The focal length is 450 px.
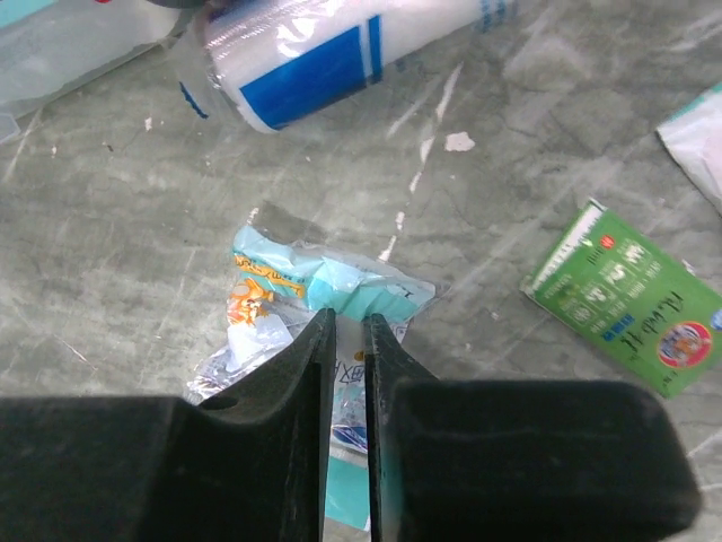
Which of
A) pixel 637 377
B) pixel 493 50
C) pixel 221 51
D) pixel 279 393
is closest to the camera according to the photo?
pixel 279 393

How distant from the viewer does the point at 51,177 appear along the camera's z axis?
160 millimetres

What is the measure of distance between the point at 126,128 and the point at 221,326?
0.255 feet

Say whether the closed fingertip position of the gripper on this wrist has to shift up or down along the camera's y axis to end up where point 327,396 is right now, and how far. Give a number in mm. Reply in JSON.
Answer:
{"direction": "down", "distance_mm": 18}

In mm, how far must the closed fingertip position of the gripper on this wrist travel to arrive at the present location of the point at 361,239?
27

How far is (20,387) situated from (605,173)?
240 mm

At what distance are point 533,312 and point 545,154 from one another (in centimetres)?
5.3

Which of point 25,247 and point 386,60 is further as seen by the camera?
point 25,247

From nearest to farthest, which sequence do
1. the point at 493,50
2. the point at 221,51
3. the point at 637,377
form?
the point at 221,51
the point at 493,50
the point at 637,377

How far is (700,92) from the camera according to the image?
0.431ft

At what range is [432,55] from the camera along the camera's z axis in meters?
0.14

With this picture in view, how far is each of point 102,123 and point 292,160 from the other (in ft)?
0.23

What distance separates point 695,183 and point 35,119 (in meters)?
0.22

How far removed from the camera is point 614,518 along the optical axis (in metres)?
0.03

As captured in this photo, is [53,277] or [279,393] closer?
[279,393]

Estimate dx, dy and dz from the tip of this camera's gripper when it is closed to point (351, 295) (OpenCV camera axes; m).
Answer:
(-0.003, -0.008, -0.007)

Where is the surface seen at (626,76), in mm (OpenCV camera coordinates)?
(78, -58, 132)

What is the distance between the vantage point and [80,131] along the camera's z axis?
154 mm

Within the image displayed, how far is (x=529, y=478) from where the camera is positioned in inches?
1.16

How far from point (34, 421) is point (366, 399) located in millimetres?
121

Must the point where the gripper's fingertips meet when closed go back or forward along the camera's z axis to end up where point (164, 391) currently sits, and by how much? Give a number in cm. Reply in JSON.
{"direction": "forward", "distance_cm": 2.8}

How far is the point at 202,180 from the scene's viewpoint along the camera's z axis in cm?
15.4

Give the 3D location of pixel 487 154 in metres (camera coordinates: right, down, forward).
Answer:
(0.038, -0.036, 0.142)

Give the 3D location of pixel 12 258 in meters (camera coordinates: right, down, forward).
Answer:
(-0.138, -0.004, 0.169)

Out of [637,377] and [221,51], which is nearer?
[221,51]

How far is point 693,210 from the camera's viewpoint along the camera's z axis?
14.0cm

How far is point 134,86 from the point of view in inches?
5.85
